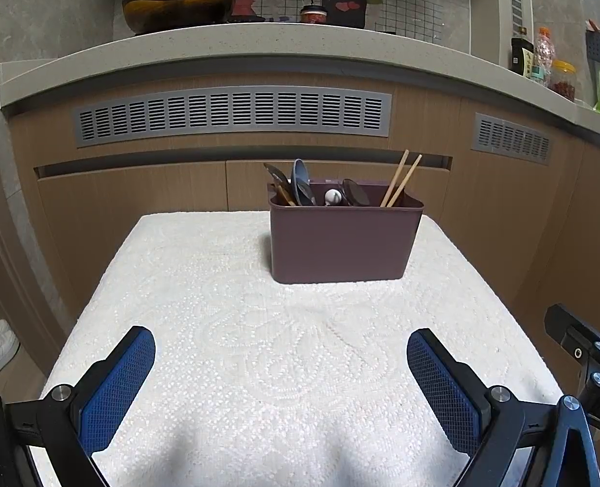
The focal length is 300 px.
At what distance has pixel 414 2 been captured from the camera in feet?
2.571

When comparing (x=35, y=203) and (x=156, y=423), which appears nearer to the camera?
(x=156, y=423)

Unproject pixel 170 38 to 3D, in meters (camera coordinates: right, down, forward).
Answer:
(-0.196, -0.323, 0.355)

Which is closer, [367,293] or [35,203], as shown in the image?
[367,293]

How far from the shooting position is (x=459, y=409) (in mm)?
68

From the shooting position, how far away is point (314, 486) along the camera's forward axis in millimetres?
164

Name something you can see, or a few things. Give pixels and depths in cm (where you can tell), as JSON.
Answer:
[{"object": "white lace cloth", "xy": [230, 349]}, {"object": "dark purple-brown utensil holder", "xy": [342, 242], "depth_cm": 34.7}, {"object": "counter", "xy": [230, 43], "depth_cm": 37.6}]

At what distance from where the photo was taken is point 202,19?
0.525 metres

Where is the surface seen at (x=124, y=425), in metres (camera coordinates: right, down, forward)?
(-0.144, 0.154, 0.185)

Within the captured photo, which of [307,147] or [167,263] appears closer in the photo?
[167,263]

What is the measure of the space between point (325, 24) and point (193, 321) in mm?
955

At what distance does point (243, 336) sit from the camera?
290 mm

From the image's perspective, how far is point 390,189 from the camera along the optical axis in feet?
1.293

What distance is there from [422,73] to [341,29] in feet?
0.557

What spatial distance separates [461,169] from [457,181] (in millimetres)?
29

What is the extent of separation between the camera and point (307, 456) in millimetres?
187

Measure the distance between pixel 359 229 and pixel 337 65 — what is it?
29.5 centimetres

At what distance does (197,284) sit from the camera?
355mm
